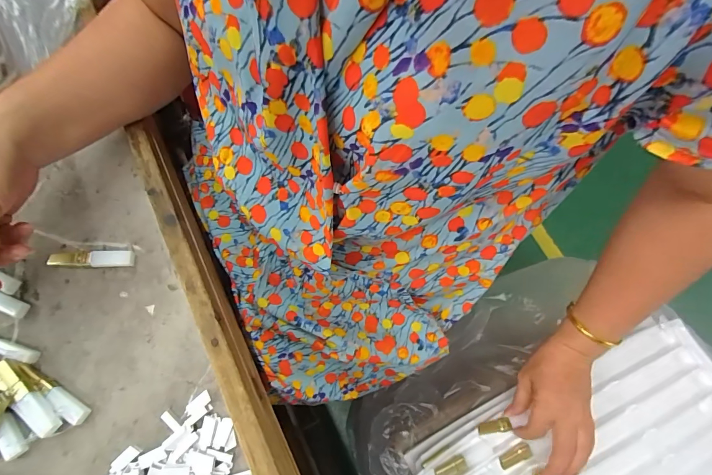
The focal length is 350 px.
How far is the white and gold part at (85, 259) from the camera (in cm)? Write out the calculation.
Opposite edges: (47, 258), (135, 258)
Actual size ≈ 8.2 cm
Apparent size = 135 - 47 = 88 px
Depth = focal length * actual size / apparent size = 350 * 8.2 / 88 = 32.6 cm
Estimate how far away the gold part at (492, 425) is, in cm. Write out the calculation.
Opposite edges: (477, 428), (511, 423)
Actual size ≈ 4.2 cm
Apparent size = sqrt((511 - 477)^2 + (428 - 423)^2) = 34 px
Depth = focal length * actual size / apparent size = 350 * 4.2 / 34 = 43.2 cm
